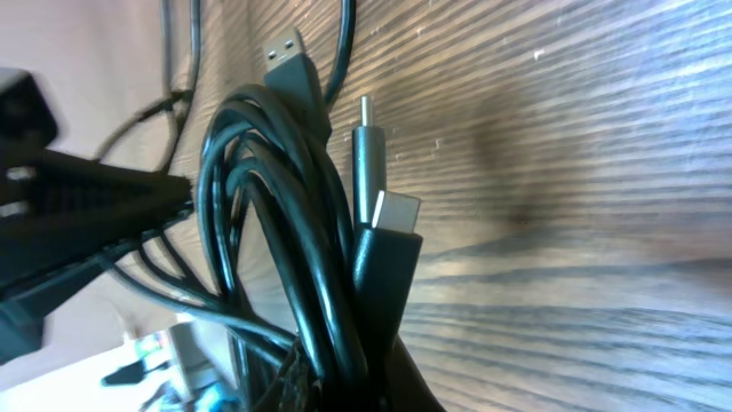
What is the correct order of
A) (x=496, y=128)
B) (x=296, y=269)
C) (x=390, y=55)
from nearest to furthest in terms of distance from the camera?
(x=296, y=269)
(x=496, y=128)
(x=390, y=55)

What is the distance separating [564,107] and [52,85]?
89.9 centimetres

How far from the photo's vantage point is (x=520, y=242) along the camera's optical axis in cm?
11.4

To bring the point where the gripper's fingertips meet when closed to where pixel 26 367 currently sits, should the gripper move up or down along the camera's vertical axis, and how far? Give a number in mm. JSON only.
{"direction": "down", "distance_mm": 247}

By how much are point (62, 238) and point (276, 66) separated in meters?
0.111

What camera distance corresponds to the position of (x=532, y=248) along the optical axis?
11.1 cm

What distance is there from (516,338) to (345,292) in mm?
79

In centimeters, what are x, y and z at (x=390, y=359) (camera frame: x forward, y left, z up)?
(7.2, -0.5, -3.0)

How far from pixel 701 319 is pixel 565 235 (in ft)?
0.108

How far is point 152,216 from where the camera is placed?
0.166 meters

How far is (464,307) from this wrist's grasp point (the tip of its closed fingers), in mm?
59

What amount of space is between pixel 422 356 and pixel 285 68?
0.135m

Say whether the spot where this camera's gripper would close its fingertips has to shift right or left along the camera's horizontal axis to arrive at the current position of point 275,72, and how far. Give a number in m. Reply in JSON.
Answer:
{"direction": "left", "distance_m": 0.025}

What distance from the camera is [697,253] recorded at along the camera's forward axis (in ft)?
0.264

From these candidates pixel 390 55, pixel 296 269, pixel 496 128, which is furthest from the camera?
pixel 390 55

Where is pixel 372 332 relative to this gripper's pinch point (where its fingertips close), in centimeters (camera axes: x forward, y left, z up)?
(-1.8, -0.2, 0.8)

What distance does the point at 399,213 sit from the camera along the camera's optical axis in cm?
7.7

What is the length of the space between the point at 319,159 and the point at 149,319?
2.707 ft

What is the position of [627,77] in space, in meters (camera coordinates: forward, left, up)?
(0.082, -0.059, 0.028)

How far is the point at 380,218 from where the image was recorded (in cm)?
7.7

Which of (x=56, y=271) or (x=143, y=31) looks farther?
(x=143, y=31)

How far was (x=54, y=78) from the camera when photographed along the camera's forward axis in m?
0.697

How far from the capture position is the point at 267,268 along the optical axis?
28.1 cm

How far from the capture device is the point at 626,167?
0.087 metres

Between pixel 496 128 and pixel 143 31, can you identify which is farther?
pixel 143 31

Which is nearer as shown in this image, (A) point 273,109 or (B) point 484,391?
(A) point 273,109

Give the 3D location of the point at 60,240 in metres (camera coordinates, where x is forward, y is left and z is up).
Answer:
(0.141, 0.116, -0.014)
